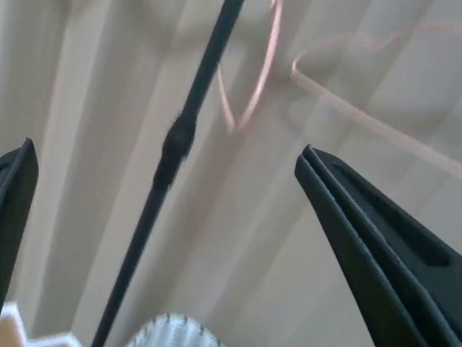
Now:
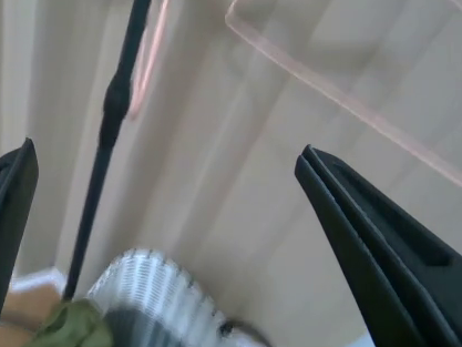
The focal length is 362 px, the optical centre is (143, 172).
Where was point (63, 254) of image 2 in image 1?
[84, 319]
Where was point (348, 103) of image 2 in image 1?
[412, 170]
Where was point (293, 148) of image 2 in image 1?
hidden
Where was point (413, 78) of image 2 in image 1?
out of view
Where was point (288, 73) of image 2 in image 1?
[347, 135]
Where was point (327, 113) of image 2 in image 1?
[388, 179]
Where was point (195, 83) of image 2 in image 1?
[247, 139]
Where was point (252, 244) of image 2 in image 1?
[296, 323]
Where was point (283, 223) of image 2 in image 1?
[333, 300]
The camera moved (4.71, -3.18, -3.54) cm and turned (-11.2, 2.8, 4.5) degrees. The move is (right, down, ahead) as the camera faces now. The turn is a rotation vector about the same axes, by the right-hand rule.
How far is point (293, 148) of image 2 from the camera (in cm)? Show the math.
Same point in image 1: hidden, so can't triangulate
Depth ≈ 69.1 cm
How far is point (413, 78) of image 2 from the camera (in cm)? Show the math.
Same point in image 1: out of view, so can't triangulate
Depth ≈ 58.2 cm
